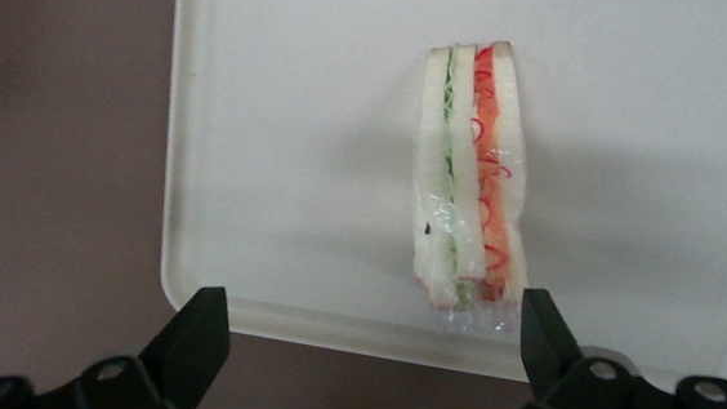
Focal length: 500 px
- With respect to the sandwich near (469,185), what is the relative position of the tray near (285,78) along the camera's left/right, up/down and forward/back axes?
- left 10.3 centimetres, up 5.7 centimetres and forward 5.6 centimetres
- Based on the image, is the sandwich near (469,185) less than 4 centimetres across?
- no
